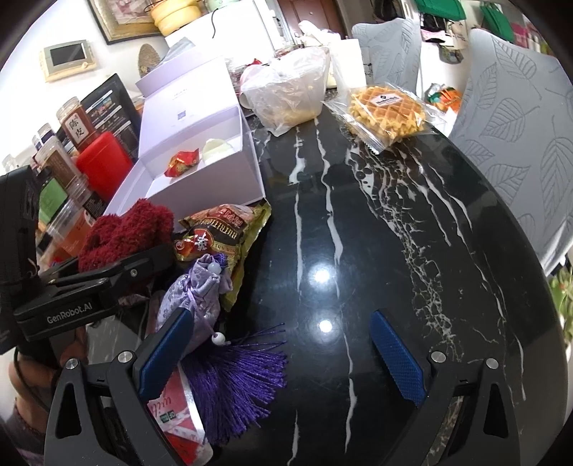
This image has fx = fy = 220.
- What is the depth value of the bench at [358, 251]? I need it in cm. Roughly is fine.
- It's about 15 cm away.
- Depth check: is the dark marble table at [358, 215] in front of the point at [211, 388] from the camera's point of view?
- No.
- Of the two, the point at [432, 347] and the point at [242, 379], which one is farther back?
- It's the point at [242, 379].
